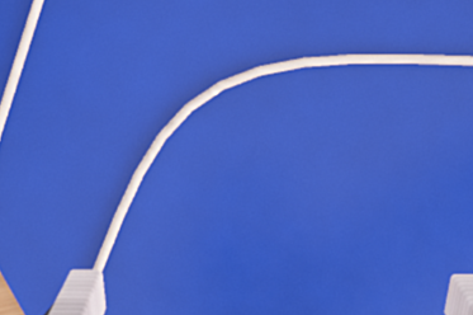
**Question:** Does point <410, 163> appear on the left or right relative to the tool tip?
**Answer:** Right

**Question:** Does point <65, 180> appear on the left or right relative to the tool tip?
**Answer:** Left

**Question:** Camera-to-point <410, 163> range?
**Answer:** 24.1 centimeters

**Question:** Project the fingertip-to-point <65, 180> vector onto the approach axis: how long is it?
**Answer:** 12.3 centimeters

